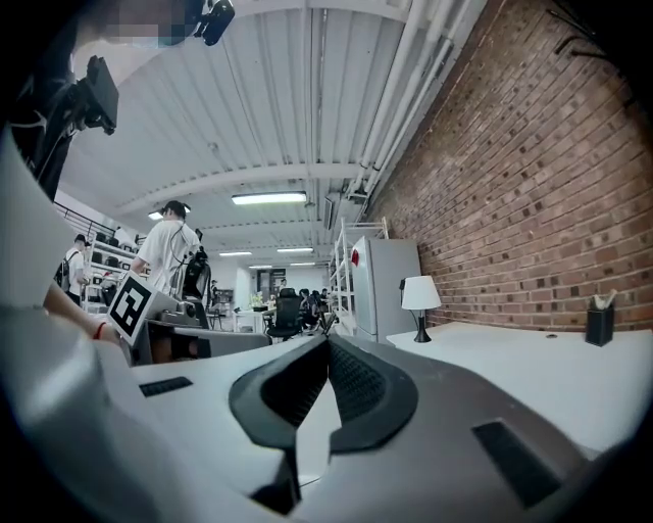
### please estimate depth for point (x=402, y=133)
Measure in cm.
Estimated at 119 centimeters.

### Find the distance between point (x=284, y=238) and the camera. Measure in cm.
Looks like 439 centimeters.

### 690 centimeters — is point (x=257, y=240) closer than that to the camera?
Yes.

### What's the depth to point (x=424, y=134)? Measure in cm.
108 centimeters or so.

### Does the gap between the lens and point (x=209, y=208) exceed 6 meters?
No.

